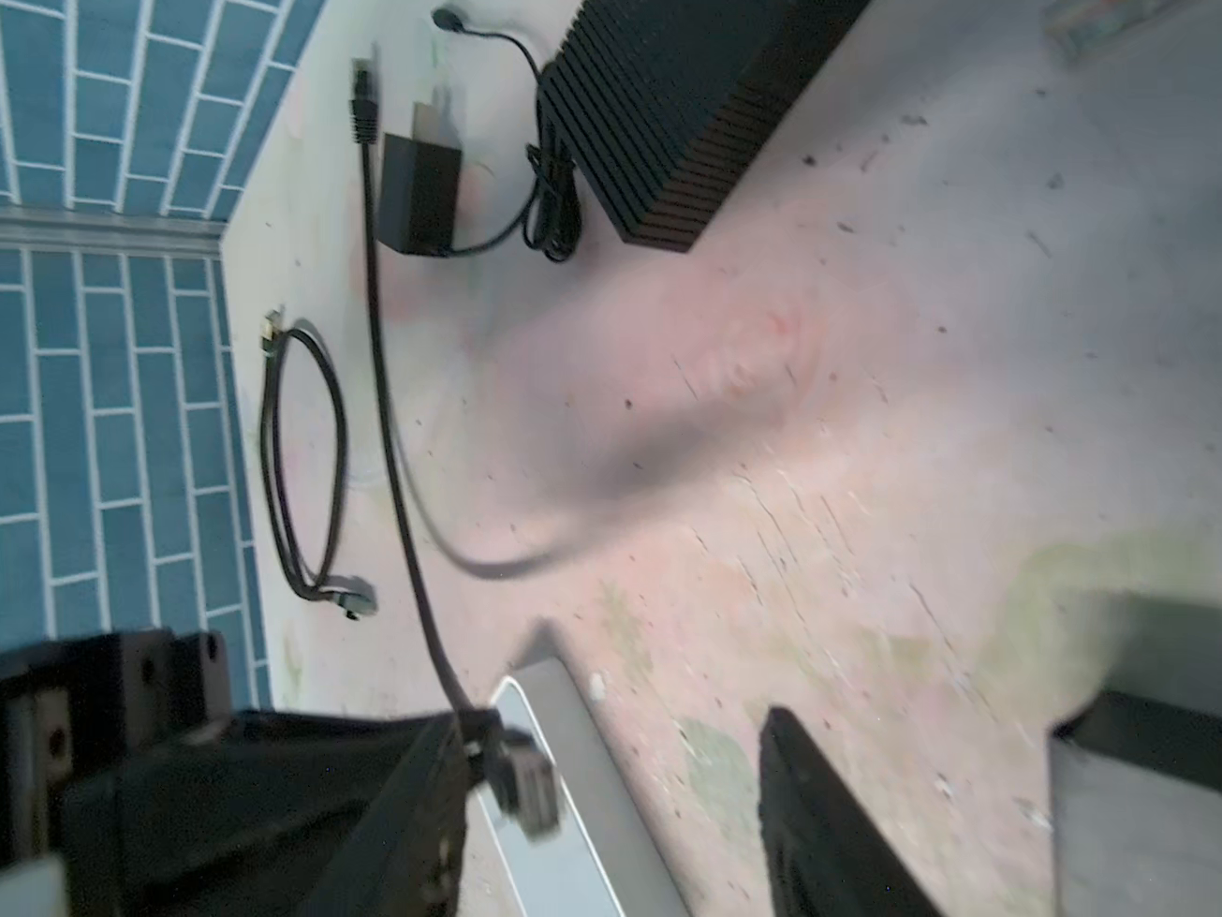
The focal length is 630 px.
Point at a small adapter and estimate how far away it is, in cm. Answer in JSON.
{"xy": [422, 166], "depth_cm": 29.2}
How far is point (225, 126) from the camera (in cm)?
59.4
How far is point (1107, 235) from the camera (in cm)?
12.1
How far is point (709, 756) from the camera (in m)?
0.205
